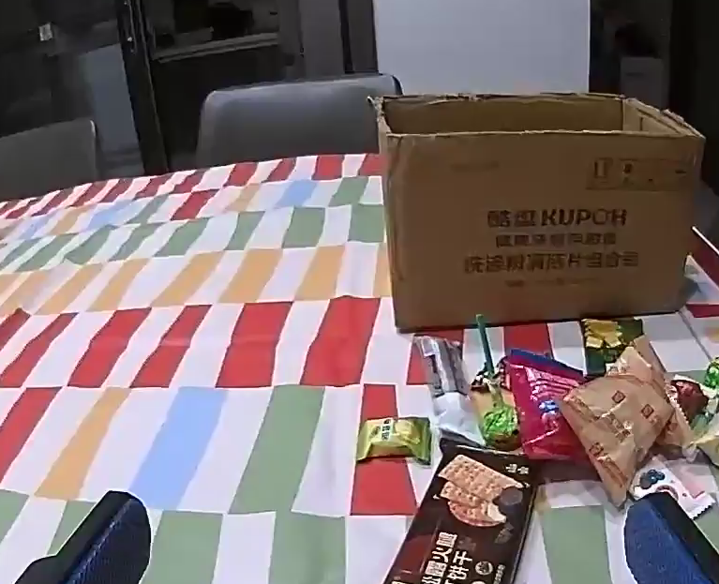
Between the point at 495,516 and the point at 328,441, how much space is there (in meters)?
0.117

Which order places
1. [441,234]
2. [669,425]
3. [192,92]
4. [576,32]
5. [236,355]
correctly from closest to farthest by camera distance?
[669,425]
[441,234]
[236,355]
[576,32]
[192,92]

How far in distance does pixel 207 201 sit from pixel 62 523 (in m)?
0.526

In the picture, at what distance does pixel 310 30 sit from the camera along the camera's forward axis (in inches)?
65.12

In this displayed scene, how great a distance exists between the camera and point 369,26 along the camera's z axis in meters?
1.454

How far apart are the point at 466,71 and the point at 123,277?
122.3cm

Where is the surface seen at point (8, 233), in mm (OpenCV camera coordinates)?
(-540, -98, 769)

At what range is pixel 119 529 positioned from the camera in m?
0.091

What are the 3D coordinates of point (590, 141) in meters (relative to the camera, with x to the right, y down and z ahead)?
(0.150, -0.101, 0.349)

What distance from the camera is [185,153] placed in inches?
125.93

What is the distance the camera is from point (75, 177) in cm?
95.3

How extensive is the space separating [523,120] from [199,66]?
10.799 ft

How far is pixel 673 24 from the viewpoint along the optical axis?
9.619 feet

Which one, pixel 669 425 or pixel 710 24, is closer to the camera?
pixel 669 425

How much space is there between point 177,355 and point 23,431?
0.446 feet

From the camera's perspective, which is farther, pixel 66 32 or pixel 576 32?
pixel 66 32

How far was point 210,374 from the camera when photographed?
16.03 inches

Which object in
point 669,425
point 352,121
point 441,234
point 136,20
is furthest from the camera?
point 136,20

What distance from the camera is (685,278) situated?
465mm

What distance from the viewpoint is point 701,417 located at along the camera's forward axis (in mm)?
315

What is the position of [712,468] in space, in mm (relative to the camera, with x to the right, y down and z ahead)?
(205, 100, 278)

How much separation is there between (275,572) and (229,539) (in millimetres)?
35

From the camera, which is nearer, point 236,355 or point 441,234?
point 441,234
